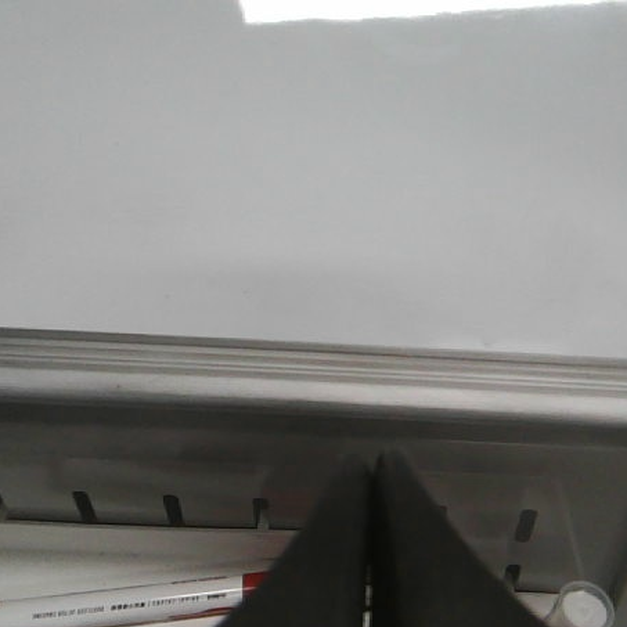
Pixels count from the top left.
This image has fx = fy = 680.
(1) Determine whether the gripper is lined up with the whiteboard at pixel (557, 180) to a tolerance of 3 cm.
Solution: no
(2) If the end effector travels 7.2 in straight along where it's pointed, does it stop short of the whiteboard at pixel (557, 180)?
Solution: no
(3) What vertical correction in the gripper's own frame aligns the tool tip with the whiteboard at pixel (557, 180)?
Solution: 3.9 cm up
